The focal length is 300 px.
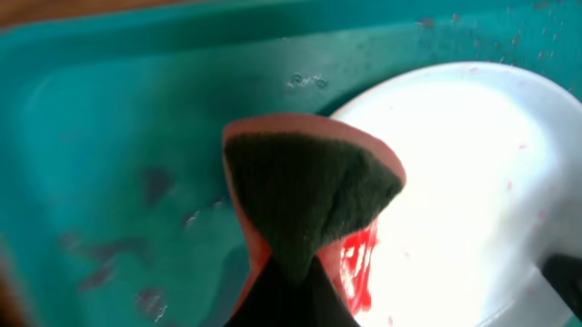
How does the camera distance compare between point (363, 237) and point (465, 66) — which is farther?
point (363, 237)

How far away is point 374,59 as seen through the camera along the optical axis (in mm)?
141

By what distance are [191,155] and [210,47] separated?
52mm

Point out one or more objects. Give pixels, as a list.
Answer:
- sponge (309, 190)

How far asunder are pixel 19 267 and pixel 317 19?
7.13 inches

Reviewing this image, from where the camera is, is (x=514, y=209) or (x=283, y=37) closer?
(x=283, y=37)

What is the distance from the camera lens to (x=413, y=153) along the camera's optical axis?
0.153 meters

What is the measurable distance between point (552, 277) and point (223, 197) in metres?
0.199

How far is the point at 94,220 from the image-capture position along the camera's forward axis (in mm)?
150

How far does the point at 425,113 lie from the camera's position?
0.147m

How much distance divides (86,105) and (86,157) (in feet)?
0.082

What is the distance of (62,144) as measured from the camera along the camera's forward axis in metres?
0.138

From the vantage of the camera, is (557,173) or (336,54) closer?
(336,54)

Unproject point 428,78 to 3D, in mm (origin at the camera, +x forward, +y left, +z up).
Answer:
(141, -65, 41)

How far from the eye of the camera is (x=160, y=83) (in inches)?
5.33

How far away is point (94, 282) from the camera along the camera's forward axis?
159 millimetres

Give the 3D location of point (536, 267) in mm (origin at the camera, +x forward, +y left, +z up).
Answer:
(181, -152, -64)

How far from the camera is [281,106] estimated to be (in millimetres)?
143
